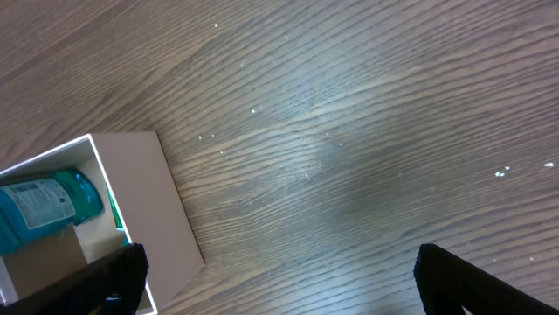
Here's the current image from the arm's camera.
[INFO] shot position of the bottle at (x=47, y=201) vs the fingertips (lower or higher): higher
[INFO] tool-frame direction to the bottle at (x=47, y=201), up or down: down
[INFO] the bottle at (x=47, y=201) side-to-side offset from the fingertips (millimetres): 271 to the left
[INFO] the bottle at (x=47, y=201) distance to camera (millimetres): 329
